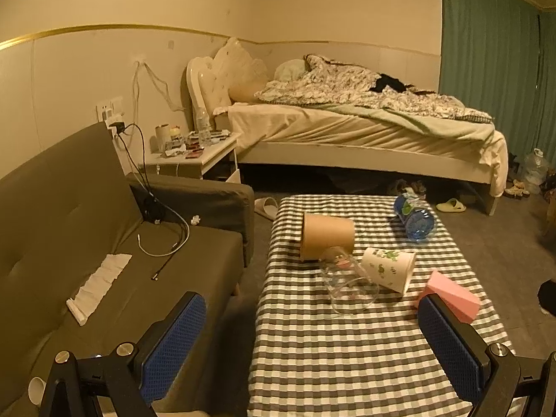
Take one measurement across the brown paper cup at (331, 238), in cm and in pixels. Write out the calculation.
Physical size ≈ 8.8 cm
Edges: (302, 236), (353, 241)
Size in pixels = √((353 − 302)² + (241 − 236)²) = 51 px
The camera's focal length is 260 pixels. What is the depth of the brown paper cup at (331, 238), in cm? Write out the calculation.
Depth = focal length × physical size / size in pixels = 260 × 8.8 / 51 = 44.9 cm
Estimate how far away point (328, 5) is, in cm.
209.9
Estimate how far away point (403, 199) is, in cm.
55.5
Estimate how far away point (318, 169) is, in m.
1.922
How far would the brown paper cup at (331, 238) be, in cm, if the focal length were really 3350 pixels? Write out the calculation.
Depth = focal length × physical size / size in pixels = 3350 × 8.8 / 51 = 578.0 cm
